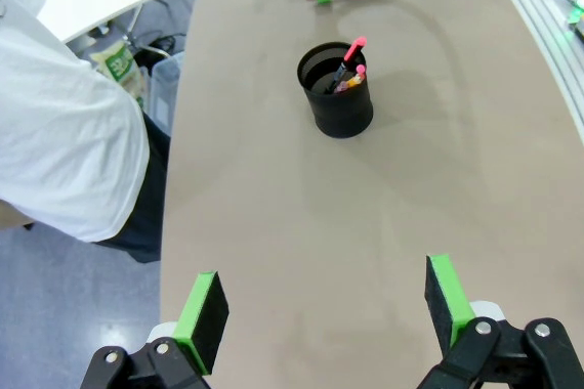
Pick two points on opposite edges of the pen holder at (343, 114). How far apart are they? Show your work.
Real size ≈ 12.2 cm
Edge pixels: (319, 46), (354, 134)
Apparent size = √((354 − 319)² + (134 − 46)²) = 95 px
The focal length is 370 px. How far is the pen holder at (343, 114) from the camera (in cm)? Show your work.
Depth = focal length × real size / apparent size = 370 × 12.2 / 95 = 47.5 cm
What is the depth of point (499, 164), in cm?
43.5
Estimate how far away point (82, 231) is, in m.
0.611
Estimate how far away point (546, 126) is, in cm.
43.9
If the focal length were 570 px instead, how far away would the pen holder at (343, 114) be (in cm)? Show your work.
Depth = focal length × real size / apparent size = 570 × 12.2 / 95 = 73.2 cm
